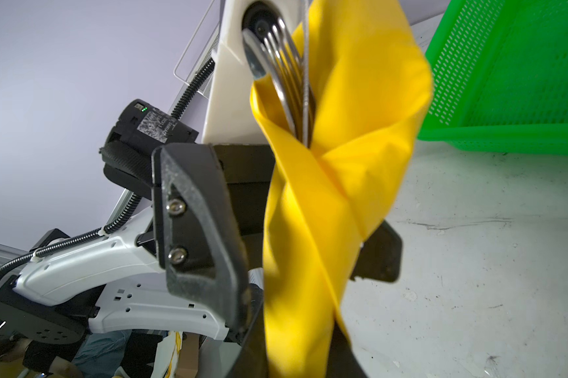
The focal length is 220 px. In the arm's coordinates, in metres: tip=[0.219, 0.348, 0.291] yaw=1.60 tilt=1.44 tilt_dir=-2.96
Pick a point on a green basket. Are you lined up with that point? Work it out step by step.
Green basket: pixel (525, 87)
Where the gripper would land if lowered vertically: below the picture
Error right in the picture ~ 0.211 m
Error up in the picture ~ 0.267 m
Picture right, in the arm's axes = (cos(yaw), sin(yaw)) = (cos(1.60), sin(1.60)) = (-0.029, 1.000)
Picture up, in the arm's axes = (-sin(yaw), cos(yaw)) = (-1.000, -0.029)
Move = error right * picture right + error up * picture up = 0.211 * (-0.029, 1.000) + 0.267 * (-1.000, -0.029) = (-0.273, 0.203) m
New position = tip + move = (0.219, 0.348) + (-0.273, 0.203) = (-0.054, 0.551) m
Length of the move = sqrt((-0.273)**2 + 0.203**2) = 0.340 m
Lined up (within 0.02 m)? 0.340 >= 0.02, so no
